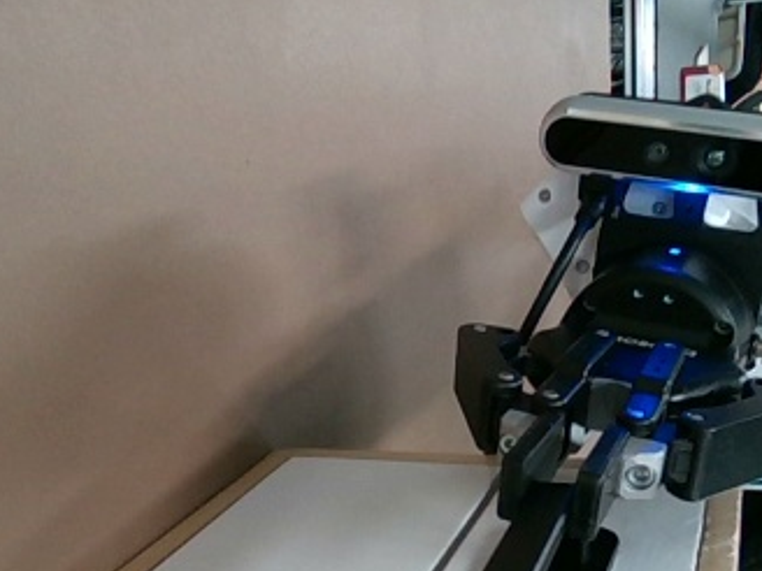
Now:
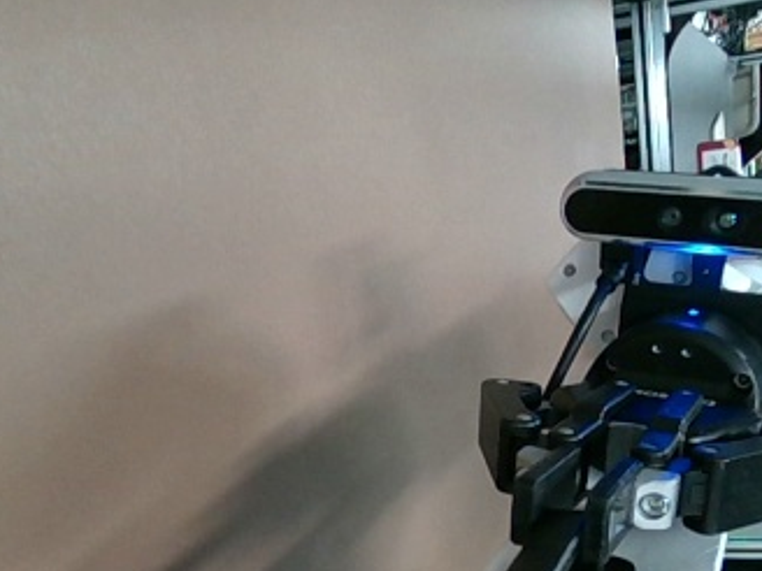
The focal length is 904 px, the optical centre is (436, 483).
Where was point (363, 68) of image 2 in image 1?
out of view
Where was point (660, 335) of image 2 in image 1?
moved
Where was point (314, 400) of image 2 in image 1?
[278, 153]
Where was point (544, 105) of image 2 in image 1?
out of view
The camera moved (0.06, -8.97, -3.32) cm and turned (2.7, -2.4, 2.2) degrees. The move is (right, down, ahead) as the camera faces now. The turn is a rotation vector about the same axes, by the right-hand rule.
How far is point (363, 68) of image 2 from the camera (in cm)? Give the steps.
Same point in image 1: out of view, so can't triangulate
Estimated depth: about 52.0 cm
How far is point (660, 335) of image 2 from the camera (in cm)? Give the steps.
Same point in image 1: it moved, so can't triangulate
Estimated depth: about 33.4 cm
